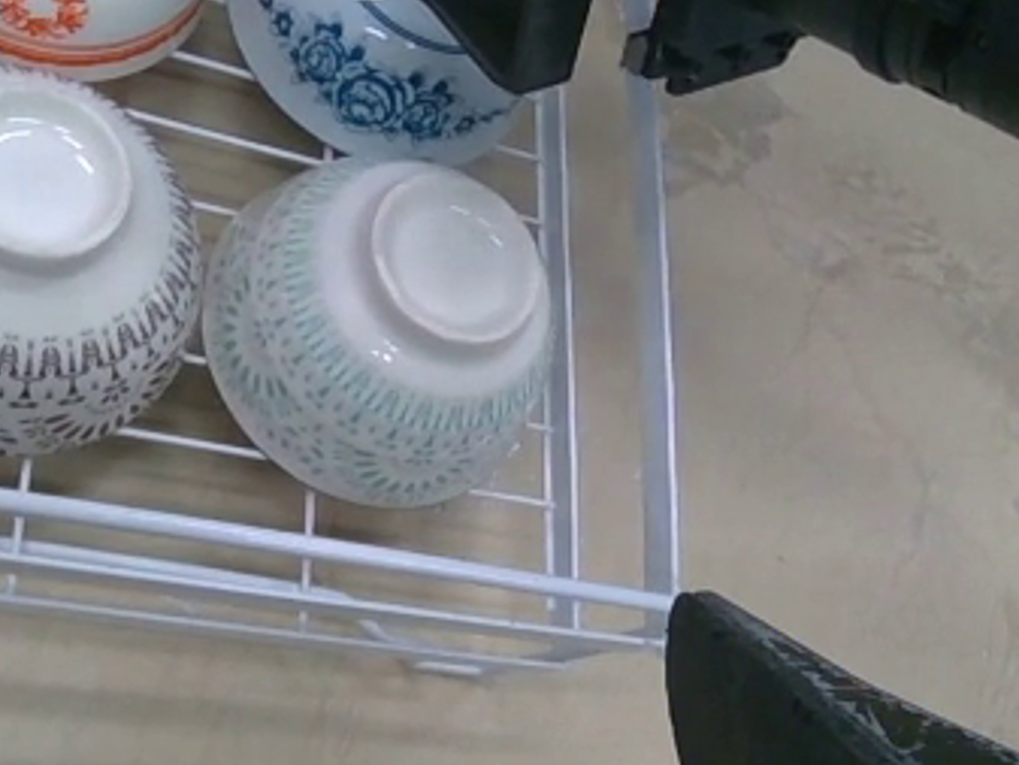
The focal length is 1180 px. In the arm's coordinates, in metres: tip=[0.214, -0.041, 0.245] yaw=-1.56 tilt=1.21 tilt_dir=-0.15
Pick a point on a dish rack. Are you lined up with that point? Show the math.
Dish rack: at (563, 591)
Spot straight below the gripper: (40, 751)
Error right in the image ≈ 0.098 m
Error up in the image ≈ 0.030 m
Image right, in the arm's axes = (cos(yaw), sin(yaw)) = (cos(-1.56), sin(-1.56)) = (0.011, -1.000)
Image up, in the arm's axes = (-sin(yaw), cos(yaw)) = (1.000, 0.011)
Move = error right · image right + error up · image up = 0.098 · (0.011, -1.000) + 0.030 · (1.000, 0.011) = (0.031, -0.098) m
New position = tip + move = (0.214, -0.041) + (0.031, -0.098) = (0.245, -0.139) m
Length of the move = √(0.031² + (-0.098)²) = 0.103 m
Lined up (within 0.02 m)? 0.103 ≥ 0.02, so no
